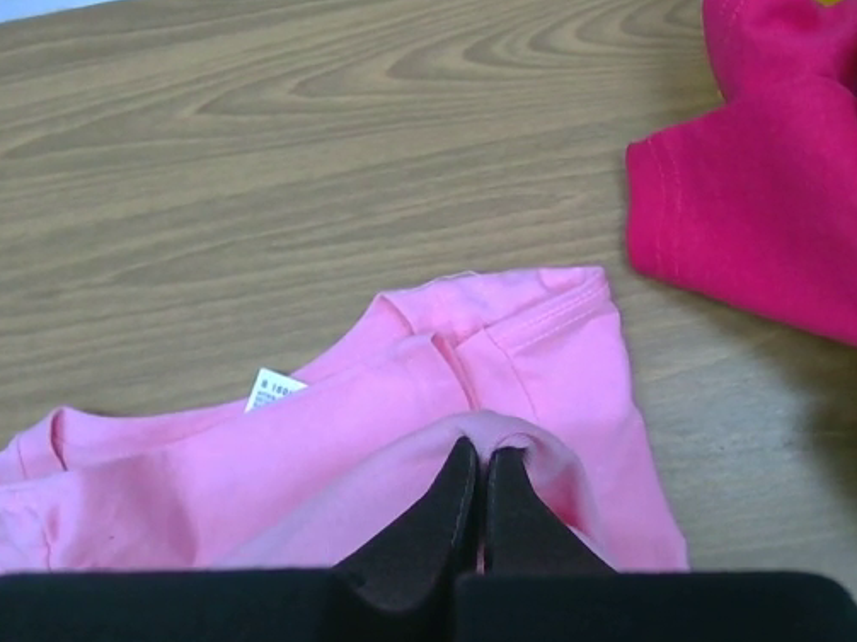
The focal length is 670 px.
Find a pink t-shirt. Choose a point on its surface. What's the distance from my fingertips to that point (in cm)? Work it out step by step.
Where the fingertips would meet: at (486, 455), depth ≈ 14.9 cm
Pink t-shirt: at (511, 358), depth ≈ 26.8 cm
Forward = object depth - fingertip depth = 26.8 - 14.9 = 11.9 cm
Right of the fingertips ≈ 0.5 cm
Down from the fingertips ≈ -2.3 cm
Straight-line distance = √(forward² + right² + down²) = √(11.9² + 0.5² + (-2.3)²) = 12.1 cm
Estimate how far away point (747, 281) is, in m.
0.24
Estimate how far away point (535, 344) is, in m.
0.27
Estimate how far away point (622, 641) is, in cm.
3.2
